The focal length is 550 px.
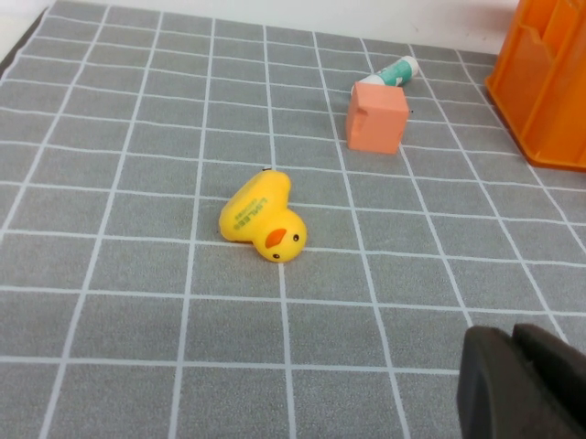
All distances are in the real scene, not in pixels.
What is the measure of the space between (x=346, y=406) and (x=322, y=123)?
0.815ft

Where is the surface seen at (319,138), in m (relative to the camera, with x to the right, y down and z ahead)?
(0.019, -0.064, 0.416)

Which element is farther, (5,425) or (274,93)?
(274,93)

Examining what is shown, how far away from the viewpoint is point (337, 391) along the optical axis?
0.251 metres

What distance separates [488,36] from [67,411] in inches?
21.43

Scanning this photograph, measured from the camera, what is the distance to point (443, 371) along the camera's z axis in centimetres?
26.7

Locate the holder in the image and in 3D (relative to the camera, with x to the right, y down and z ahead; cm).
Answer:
(549, 82), at (18.7, -10.2, 40.4)

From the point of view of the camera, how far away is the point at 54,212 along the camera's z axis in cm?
31.8

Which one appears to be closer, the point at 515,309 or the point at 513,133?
the point at 515,309

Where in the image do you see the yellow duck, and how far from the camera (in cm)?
(264, 220), 29.7 cm

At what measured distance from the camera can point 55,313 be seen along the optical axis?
0.264 meters

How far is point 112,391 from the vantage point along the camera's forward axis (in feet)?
0.778

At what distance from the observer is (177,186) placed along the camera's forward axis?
0.351 m

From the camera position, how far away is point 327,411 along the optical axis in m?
0.243

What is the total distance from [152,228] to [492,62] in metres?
0.418

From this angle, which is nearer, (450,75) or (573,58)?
(573,58)

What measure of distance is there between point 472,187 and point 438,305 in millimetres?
123

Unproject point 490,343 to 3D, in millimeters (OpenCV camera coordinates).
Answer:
(34, 21, 97)

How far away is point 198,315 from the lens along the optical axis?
0.274 metres
